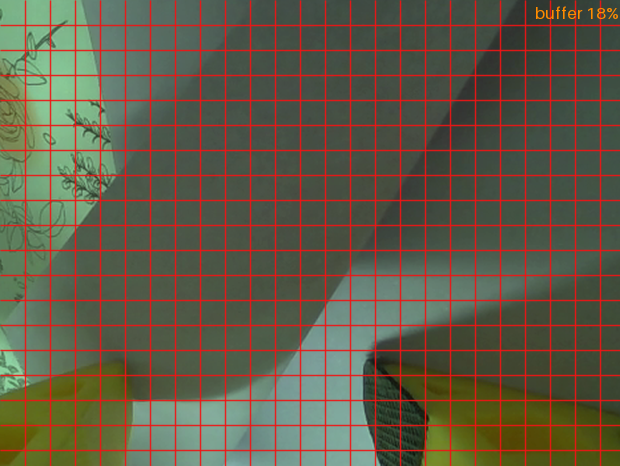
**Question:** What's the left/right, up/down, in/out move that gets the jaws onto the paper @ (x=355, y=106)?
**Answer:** 11 mm to the right, then 54 mm up, then 10 mm back

